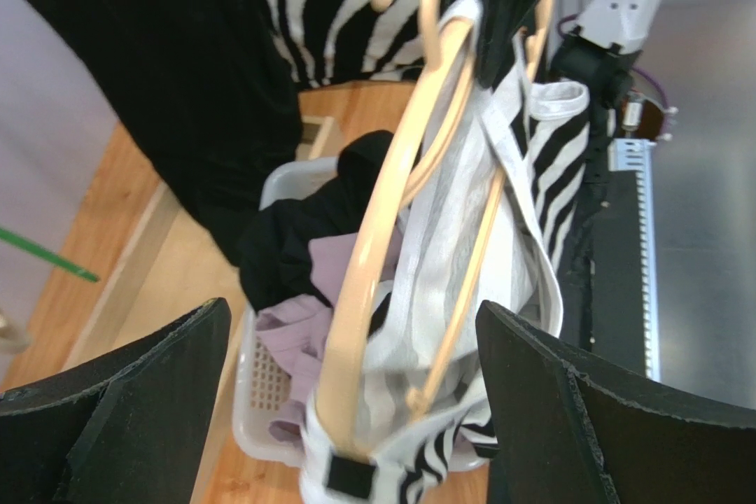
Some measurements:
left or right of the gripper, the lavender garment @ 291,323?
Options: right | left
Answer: left
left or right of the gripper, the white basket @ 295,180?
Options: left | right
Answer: left
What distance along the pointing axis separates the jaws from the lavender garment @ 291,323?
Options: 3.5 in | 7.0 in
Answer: 7.0 in
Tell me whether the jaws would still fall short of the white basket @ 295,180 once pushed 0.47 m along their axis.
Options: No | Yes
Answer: No
